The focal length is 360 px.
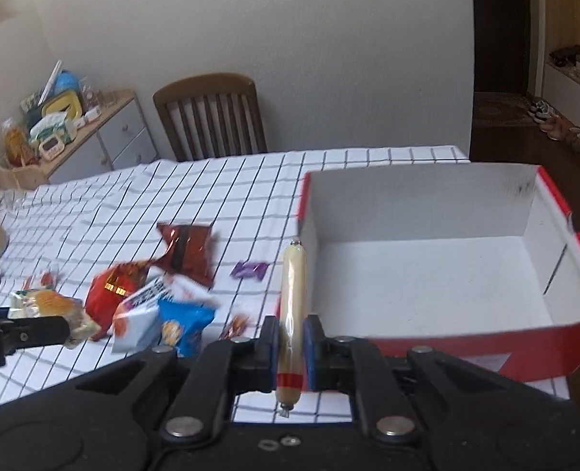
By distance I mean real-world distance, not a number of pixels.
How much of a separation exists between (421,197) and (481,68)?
8.561 feet

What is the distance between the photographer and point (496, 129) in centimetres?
200.8

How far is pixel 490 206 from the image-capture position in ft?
1.19

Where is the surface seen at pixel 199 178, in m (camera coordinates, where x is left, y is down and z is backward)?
(0.160, -0.101, -0.619)

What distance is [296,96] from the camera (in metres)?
1.18

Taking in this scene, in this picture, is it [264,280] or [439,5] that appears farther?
[439,5]

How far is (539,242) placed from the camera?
1.068ft

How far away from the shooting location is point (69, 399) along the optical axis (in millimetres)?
57

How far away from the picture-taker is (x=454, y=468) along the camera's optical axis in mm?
42

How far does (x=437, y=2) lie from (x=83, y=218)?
115.1 centimetres

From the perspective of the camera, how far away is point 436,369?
0.254ft

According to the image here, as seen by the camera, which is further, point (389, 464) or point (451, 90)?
point (451, 90)

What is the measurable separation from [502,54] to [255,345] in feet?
9.78

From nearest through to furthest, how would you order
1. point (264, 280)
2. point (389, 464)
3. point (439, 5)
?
1. point (389, 464)
2. point (264, 280)
3. point (439, 5)

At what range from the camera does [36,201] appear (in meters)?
0.72

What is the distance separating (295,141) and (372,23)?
51.7 centimetres

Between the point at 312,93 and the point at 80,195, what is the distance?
0.82 m

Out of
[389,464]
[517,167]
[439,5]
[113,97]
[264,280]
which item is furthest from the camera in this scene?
[113,97]

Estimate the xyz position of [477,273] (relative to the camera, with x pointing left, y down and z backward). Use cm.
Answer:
(-20.6, 4.2, -35.5)

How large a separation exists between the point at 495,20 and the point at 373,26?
1850 millimetres

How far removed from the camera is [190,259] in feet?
1.37

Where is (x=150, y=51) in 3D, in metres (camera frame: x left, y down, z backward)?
(0.500, -0.659, -1.092)
